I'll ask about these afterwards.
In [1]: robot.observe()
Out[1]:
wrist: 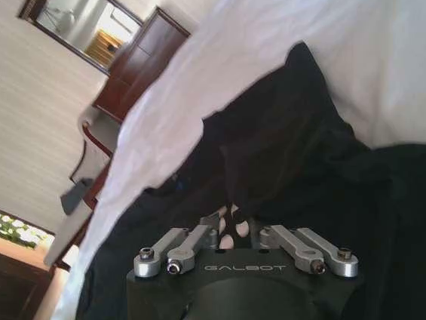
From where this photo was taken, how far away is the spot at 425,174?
151mm
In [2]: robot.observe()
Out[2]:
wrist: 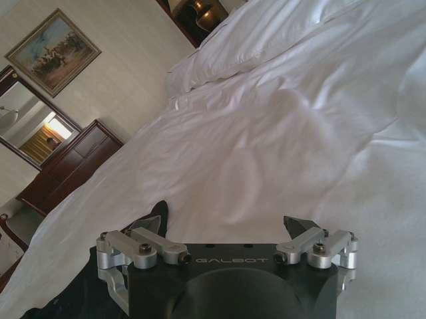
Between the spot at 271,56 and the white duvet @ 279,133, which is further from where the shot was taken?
The spot at 271,56
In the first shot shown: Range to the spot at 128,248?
442mm
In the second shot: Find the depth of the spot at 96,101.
3165mm
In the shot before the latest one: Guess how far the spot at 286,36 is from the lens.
423mm
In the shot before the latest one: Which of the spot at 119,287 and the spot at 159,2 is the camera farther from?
The spot at 159,2
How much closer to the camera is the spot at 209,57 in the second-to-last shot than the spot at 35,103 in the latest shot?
2206mm
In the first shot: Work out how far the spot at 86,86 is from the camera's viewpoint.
3287mm
